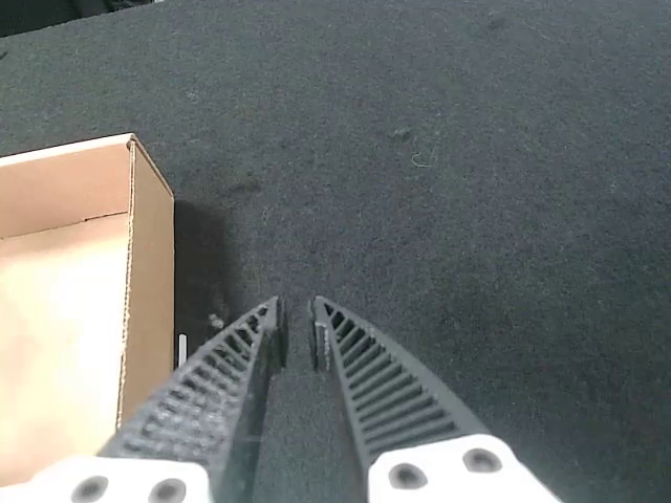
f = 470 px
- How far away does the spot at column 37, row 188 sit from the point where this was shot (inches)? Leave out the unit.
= 9.3
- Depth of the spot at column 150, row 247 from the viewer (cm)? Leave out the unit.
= 21.6
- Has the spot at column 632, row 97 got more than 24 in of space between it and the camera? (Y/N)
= N
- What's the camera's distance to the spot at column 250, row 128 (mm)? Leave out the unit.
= 290
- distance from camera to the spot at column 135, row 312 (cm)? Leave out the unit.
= 18.7
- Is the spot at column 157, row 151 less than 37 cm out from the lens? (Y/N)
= Y
